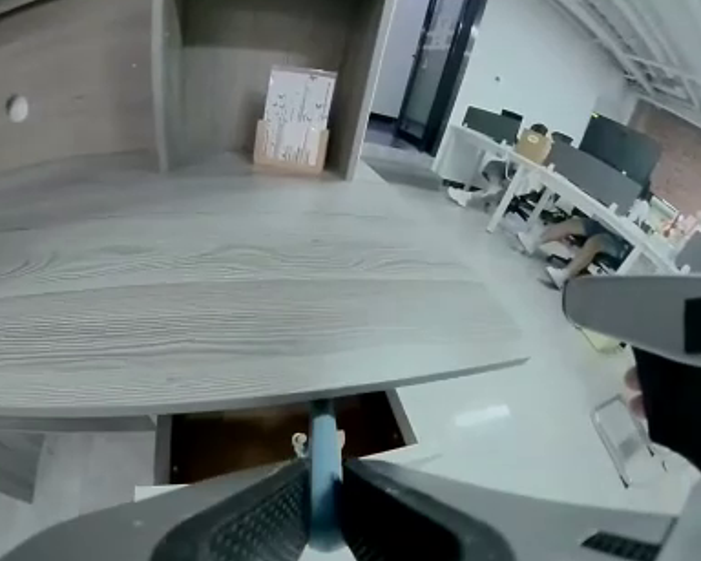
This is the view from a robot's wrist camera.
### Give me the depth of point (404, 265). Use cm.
I'd estimate 24.5cm.

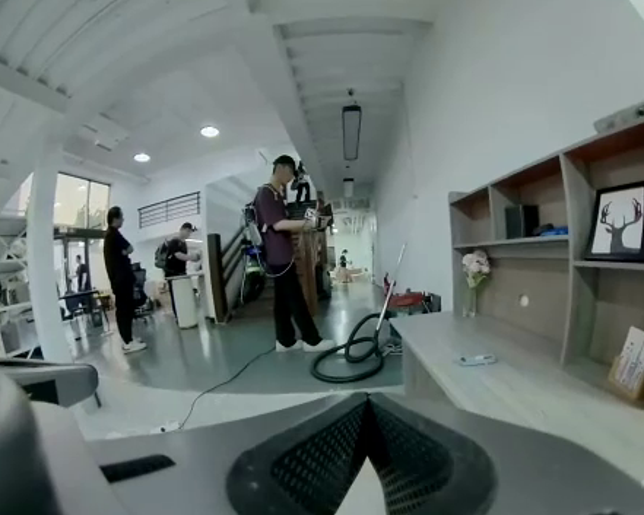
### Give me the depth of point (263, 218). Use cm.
I'd estimate 178.3cm.

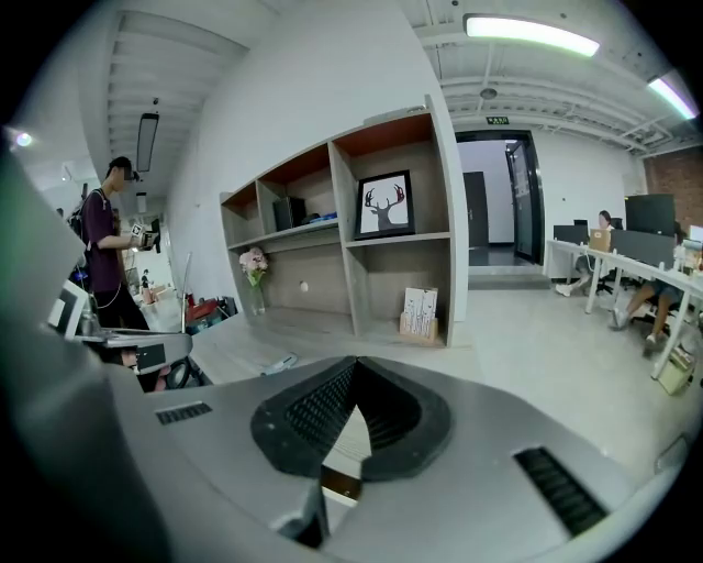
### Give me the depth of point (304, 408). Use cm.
I'd estimate 6.0cm.

